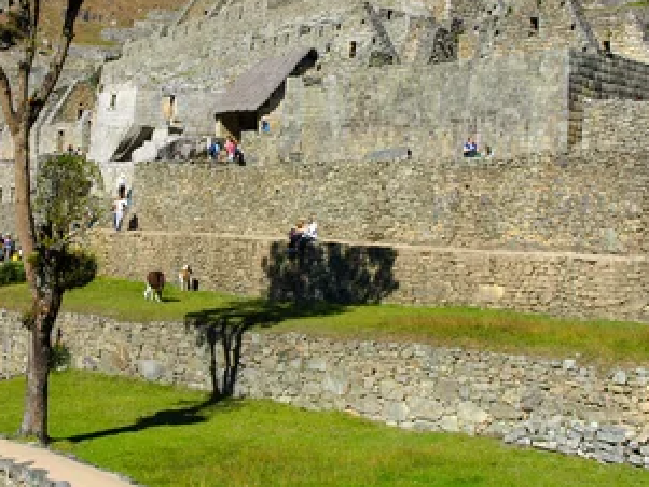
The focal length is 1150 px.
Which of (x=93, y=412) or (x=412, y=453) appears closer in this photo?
(x=412, y=453)

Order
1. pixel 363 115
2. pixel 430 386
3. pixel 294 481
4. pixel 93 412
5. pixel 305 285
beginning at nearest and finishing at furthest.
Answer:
1. pixel 294 481
2. pixel 430 386
3. pixel 93 412
4. pixel 305 285
5. pixel 363 115

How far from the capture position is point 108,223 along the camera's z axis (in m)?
32.4

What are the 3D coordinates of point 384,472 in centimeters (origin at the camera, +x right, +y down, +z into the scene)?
(76, 288, 1457)

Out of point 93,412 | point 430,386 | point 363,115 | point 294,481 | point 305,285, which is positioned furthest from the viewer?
point 363,115

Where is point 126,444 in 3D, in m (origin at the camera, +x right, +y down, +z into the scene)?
(-2.96, 3.00, 17.25)

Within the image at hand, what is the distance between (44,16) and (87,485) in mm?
63067

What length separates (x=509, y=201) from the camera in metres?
22.9

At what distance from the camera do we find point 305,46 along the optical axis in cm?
3664

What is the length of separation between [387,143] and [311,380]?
38.4ft

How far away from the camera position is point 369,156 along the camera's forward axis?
1155 inches

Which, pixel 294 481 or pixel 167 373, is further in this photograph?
pixel 167 373

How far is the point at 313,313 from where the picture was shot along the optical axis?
2217 cm

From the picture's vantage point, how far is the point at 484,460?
1503cm

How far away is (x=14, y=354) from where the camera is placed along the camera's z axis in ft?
85.5

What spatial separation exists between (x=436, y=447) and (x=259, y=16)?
32.4 m

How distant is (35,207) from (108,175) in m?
13.1

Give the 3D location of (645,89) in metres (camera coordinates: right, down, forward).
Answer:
(7.79, -3.74, 27.67)

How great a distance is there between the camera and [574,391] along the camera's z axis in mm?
15465

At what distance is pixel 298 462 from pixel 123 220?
17999 millimetres

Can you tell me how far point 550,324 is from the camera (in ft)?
58.7

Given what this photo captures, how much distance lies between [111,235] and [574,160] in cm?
1409

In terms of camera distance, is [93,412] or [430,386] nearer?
[430,386]
